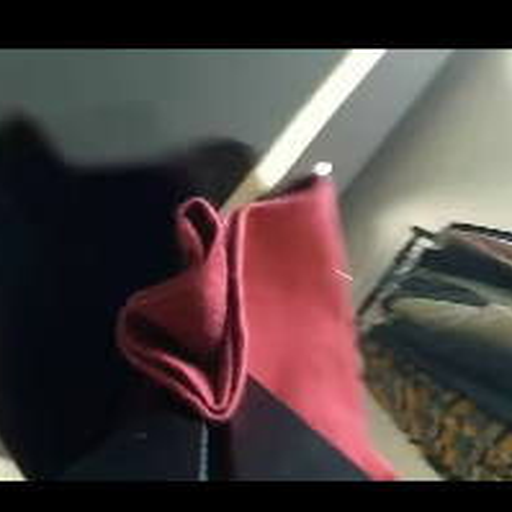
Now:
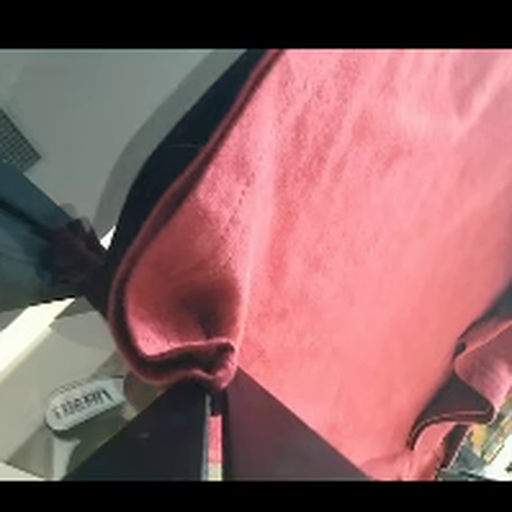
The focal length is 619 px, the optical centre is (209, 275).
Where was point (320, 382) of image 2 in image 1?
out of view
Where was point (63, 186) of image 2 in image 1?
out of view
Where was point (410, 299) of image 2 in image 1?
out of view
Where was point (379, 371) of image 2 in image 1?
out of view
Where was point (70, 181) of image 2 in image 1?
out of view
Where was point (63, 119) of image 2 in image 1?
out of view
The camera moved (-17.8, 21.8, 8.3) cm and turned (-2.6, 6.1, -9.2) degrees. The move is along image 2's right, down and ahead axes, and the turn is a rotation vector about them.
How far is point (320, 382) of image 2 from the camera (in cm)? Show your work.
In image 1: out of view, so can't triangulate
Estimated depth ≈ 26.6 cm
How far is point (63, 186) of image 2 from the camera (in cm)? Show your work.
In image 1: out of view, so can't triangulate
Estimated depth ≈ 13.3 cm
